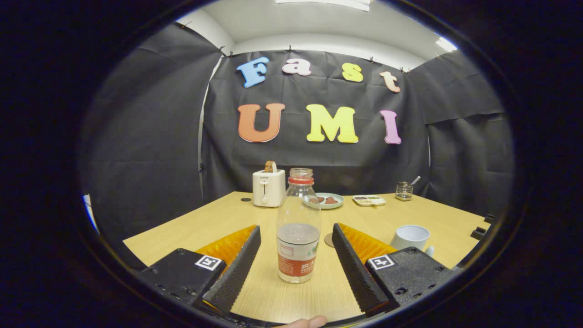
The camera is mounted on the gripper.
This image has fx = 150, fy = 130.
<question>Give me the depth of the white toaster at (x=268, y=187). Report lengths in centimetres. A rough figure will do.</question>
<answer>59 cm</answer>
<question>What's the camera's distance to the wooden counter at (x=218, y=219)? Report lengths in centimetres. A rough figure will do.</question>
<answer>43 cm</answer>
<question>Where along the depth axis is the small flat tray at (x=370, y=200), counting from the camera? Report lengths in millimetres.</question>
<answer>631 mm</answer>
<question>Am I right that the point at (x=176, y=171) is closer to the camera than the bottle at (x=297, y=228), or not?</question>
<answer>No</answer>
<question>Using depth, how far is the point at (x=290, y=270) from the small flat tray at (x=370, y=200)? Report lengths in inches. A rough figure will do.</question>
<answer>23 in</answer>
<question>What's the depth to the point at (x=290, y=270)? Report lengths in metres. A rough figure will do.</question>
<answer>0.17 m</answer>
